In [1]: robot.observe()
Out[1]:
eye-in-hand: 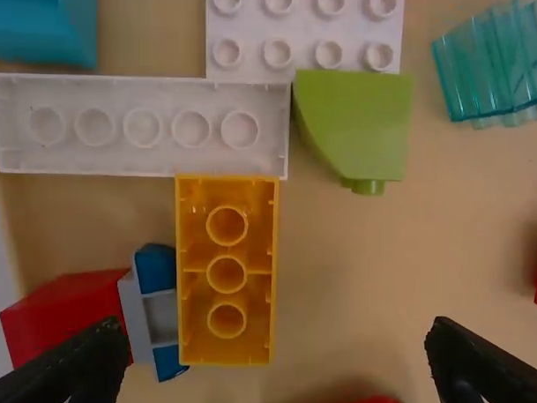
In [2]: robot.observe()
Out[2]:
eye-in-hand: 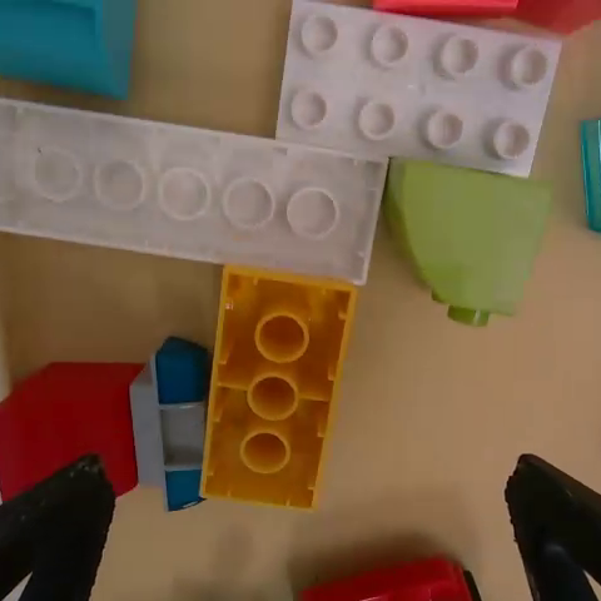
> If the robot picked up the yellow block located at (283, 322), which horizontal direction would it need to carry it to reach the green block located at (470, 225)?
right
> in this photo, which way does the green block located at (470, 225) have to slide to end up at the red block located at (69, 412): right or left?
left
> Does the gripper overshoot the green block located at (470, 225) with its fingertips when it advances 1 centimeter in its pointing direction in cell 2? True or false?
false
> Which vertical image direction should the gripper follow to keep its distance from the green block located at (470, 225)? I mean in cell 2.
down
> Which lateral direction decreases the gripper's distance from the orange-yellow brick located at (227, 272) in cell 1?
left
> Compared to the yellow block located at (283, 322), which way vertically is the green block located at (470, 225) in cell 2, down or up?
up
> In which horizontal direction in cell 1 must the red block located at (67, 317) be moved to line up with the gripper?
right
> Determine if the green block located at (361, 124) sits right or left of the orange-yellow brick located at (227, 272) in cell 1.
right
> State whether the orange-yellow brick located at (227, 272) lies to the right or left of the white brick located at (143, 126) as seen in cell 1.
right
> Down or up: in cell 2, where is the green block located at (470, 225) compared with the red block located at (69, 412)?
up
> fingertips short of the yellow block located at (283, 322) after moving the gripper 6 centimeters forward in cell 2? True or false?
false
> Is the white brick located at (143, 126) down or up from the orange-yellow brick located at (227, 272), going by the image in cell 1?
up
